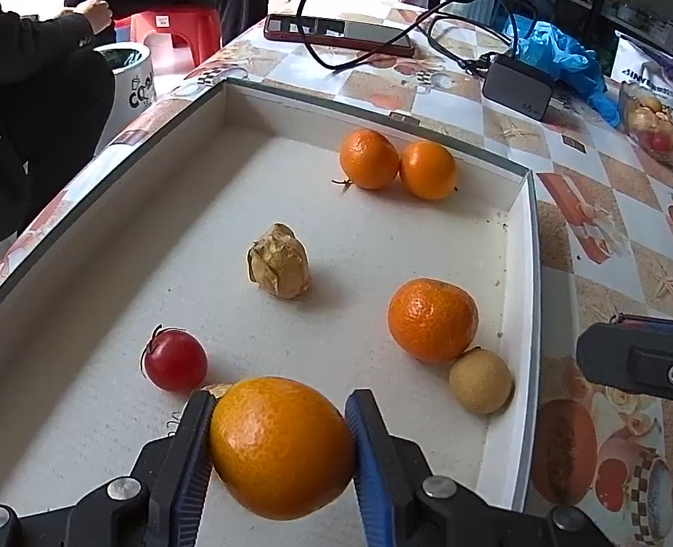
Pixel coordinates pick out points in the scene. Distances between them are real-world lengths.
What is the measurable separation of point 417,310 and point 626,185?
301mm

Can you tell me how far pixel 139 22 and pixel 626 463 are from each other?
166.4 centimetres

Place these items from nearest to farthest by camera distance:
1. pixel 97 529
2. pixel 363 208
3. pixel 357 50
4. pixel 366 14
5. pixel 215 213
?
pixel 97 529 < pixel 215 213 < pixel 363 208 < pixel 357 50 < pixel 366 14

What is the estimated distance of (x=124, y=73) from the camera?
89.8 cm

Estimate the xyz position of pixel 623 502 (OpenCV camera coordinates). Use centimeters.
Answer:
(13.8, 10.2, 15.6)

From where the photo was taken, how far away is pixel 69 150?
0.678 metres

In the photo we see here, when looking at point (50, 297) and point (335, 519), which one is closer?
point (335, 519)

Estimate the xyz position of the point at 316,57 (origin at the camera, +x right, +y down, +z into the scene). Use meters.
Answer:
(-0.014, -0.196, 0.373)

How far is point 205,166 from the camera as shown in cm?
25.4

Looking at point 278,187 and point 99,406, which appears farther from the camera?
point 278,187

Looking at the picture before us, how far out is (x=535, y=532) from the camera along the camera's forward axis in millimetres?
69

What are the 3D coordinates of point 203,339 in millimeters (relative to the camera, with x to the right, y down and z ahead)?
(-55, 27, 178)

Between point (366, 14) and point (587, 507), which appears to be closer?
point (587, 507)

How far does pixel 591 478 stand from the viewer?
163 mm

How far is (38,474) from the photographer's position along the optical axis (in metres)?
0.125

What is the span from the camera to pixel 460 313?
172mm

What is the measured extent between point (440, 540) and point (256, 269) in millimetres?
138

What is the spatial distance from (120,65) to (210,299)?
114.9 cm

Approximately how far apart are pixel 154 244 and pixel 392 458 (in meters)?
0.166

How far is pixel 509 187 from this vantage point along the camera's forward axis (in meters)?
0.261

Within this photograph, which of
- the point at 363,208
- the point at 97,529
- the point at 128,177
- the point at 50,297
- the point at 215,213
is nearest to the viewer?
the point at 97,529

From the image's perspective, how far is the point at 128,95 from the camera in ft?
3.068

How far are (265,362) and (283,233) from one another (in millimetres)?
56
